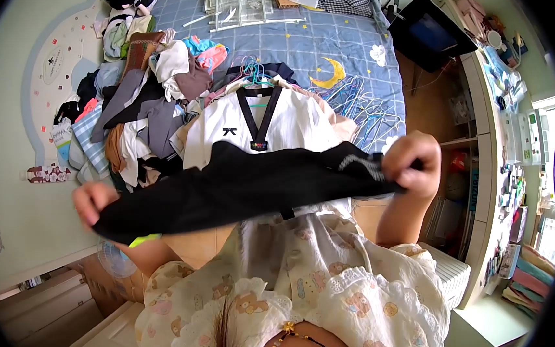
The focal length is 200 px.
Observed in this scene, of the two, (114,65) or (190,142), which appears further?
(114,65)

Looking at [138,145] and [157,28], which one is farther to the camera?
[157,28]

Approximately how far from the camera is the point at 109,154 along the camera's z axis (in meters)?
0.775

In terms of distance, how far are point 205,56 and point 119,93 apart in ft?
1.837

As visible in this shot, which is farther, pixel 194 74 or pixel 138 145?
pixel 194 74

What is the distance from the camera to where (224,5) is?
34.29 inches

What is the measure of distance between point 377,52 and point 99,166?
1763 mm

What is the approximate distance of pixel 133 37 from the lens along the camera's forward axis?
82.7cm

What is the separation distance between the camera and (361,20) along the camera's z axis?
2.885 ft

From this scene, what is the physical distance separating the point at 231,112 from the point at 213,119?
0.085m

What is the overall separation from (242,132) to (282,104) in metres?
0.210

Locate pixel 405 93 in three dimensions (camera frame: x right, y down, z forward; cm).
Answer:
(116.2, -70.8, 141.6)

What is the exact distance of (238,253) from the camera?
0.292 meters

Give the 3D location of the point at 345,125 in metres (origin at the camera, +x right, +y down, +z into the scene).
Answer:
(0.309, -0.215, 0.851)

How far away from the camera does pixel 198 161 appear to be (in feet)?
2.472

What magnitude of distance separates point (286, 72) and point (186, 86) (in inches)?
19.38

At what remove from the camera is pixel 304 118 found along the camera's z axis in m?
0.780

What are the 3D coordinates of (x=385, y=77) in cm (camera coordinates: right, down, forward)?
(61.3, -53.0, 90.1)

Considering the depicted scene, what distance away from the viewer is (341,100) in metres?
0.891

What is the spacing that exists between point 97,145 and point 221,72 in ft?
2.873

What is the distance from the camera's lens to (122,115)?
2.614 feet
